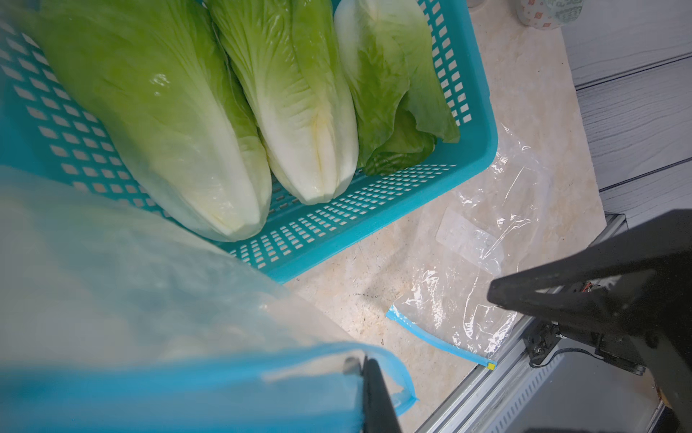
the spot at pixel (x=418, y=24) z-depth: 211 mm
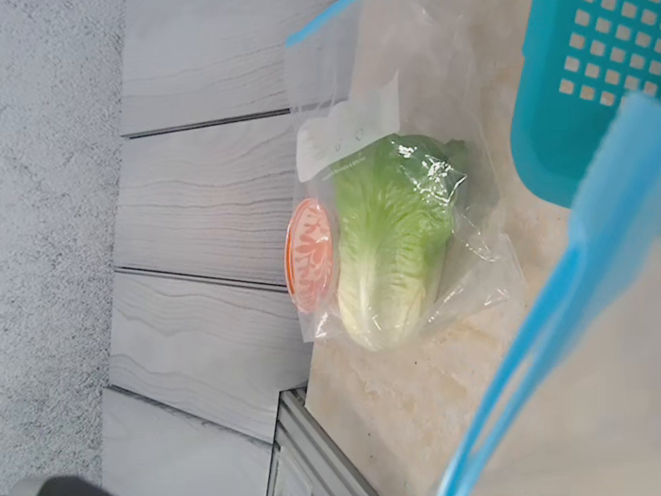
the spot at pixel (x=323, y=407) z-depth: 659 mm
